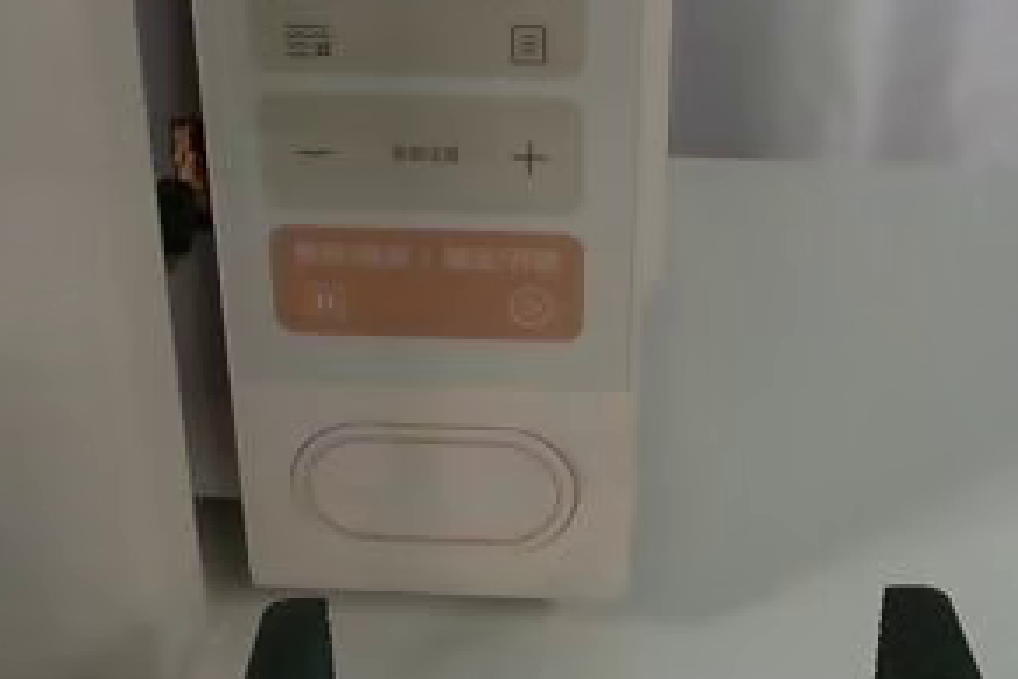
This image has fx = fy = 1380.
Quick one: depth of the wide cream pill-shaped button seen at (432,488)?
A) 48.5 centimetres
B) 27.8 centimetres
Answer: B) 27.8 centimetres
